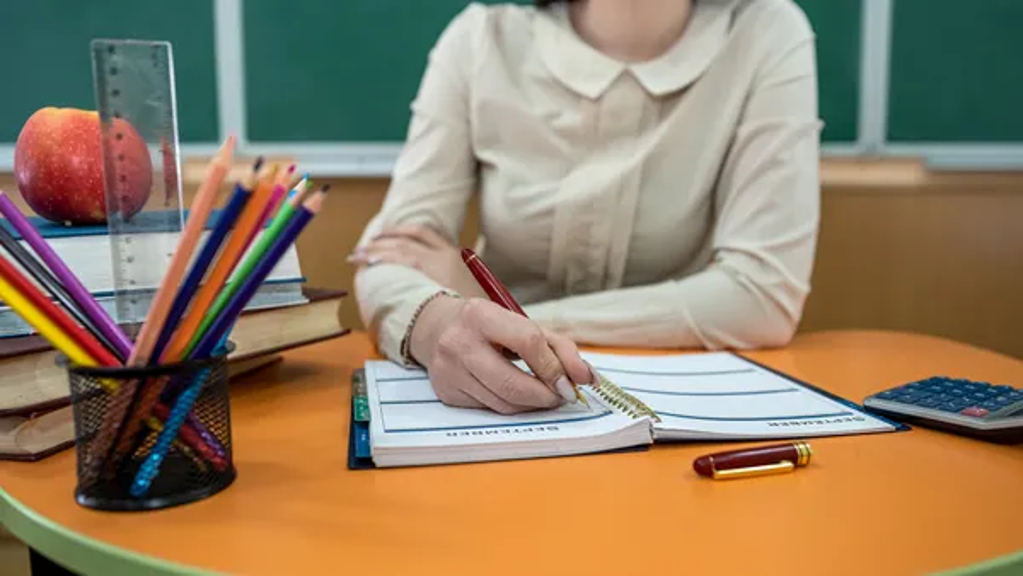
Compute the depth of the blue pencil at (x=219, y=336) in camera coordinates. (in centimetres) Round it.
About 71 cm.

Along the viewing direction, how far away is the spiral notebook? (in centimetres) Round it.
About 85 cm.

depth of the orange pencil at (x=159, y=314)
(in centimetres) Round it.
About 68 cm.

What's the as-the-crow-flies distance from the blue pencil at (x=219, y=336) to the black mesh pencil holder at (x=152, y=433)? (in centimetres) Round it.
About 6 cm.

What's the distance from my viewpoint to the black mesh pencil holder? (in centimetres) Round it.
About 70 cm.

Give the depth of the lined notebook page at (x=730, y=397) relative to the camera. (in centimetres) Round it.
About 92 cm.

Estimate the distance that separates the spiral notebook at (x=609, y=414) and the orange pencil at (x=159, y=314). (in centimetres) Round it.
About 29 cm.

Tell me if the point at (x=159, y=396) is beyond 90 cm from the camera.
No.

